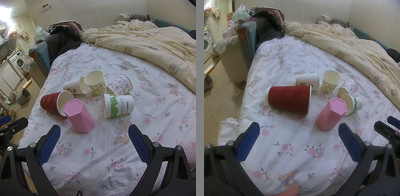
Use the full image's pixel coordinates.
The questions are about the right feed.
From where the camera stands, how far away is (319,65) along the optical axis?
47.2cm

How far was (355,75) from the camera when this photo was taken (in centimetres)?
44.1

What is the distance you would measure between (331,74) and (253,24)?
530 millimetres

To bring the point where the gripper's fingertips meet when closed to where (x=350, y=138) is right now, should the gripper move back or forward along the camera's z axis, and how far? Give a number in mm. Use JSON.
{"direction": "back", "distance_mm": 54}

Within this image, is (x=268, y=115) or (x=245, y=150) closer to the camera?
(x=245, y=150)

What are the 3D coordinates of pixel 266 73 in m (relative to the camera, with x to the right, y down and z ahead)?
(-0.143, -0.098, 0.350)

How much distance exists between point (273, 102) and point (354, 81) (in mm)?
311

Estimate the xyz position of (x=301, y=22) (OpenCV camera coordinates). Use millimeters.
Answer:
(-3, -1197, 1106)

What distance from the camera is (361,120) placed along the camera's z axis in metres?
0.294

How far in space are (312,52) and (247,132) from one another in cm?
58.7

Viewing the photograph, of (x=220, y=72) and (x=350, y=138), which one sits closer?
(x=350, y=138)

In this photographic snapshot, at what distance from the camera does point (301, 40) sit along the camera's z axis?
2.262 ft

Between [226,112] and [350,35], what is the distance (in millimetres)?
1780

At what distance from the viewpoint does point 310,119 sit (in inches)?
11.05

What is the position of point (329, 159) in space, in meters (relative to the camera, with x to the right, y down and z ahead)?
(0.075, 0.166, 0.204)

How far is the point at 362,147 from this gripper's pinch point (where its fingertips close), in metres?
0.093

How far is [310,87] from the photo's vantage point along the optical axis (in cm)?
24.9

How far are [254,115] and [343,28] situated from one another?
1419 mm

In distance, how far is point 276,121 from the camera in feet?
0.826

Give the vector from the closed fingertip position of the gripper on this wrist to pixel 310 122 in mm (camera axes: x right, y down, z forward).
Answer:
(29, 41, 142)

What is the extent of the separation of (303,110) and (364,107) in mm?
284

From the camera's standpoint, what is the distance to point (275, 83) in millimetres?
339

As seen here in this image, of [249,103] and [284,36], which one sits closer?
[249,103]

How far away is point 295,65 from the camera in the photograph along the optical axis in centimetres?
44.2

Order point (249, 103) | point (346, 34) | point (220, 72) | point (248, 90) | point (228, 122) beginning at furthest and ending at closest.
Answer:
point (220, 72), point (346, 34), point (228, 122), point (248, 90), point (249, 103)

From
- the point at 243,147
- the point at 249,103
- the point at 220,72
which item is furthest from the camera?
the point at 220,72

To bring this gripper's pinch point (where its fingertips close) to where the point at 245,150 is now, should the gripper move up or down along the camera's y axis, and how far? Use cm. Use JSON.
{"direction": "down", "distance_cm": 1.7}
